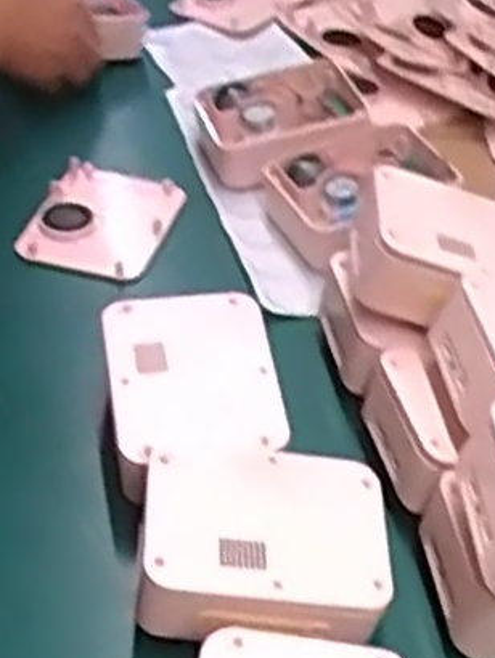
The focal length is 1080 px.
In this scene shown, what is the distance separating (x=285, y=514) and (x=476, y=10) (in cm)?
69.2

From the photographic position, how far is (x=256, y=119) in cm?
89.5

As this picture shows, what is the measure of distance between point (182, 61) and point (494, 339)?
55.4 centimetres

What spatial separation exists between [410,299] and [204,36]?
1.712 feet

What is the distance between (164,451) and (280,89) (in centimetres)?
44.2

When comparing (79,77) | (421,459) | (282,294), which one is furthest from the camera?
(79,77)

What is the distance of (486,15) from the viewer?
1.080 metres

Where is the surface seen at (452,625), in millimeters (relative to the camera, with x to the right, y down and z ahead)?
(107, 154, 545)

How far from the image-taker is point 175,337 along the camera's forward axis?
66.2 cm

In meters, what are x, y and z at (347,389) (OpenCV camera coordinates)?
(0.064, 0.039, 0.685)

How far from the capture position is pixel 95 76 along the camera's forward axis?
3.184ft

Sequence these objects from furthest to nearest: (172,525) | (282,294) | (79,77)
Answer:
(79,77) → (282,294) → (172,525)

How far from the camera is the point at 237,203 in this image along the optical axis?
34.33 inches

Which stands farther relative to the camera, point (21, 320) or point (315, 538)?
point (21, 320)

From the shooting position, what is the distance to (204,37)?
106.7 cm

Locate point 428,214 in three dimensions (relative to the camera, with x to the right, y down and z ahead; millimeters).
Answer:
(111, -69, 673)

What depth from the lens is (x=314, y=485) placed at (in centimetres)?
57.7

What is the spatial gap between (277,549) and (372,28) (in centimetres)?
62.1

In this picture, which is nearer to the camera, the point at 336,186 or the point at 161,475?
the point at 161,475

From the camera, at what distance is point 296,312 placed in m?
0.776

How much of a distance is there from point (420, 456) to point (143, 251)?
312 millimetres

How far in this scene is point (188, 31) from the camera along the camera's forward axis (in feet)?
3.551

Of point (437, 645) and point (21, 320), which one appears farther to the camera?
point (21, 320)
